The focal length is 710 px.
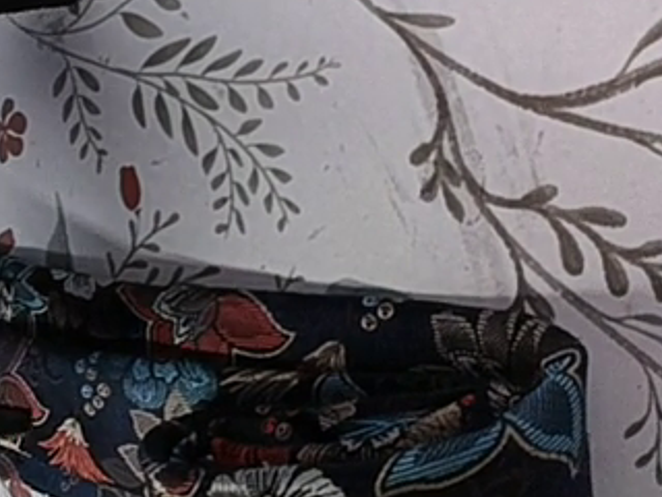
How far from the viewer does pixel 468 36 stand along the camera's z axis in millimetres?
107

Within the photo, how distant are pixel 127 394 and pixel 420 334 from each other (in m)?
0.060

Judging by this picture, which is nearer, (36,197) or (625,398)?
(625,398)

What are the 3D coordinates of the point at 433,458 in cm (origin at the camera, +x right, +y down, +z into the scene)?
(1.2, 2.3, 7.6)

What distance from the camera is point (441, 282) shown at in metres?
0.114

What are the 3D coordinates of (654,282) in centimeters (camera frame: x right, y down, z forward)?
(4.8, 0.6, 9.7)

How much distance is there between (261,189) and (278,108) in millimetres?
15

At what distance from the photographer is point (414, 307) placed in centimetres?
11.3

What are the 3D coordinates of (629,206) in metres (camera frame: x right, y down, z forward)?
(0.044, -0.006, 0.098)

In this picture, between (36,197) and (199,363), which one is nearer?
(199,363)

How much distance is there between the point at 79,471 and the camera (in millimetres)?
148

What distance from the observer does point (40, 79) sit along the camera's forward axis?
0.517ft

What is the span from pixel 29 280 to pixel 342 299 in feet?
0.258

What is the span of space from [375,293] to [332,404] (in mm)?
21

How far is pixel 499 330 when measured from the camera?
0.104 m

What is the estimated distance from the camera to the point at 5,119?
0.166m

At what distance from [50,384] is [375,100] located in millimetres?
91

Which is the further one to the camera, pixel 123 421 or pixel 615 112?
pixel 123 421

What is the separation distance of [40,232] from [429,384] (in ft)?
0.341

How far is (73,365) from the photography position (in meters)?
0.139

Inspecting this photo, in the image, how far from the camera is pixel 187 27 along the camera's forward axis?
5.29 inches

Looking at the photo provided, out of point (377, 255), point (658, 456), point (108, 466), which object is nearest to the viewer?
point (658, 456)

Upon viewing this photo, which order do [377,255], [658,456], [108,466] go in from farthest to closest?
[108,466]
[377,255]
[658,456]
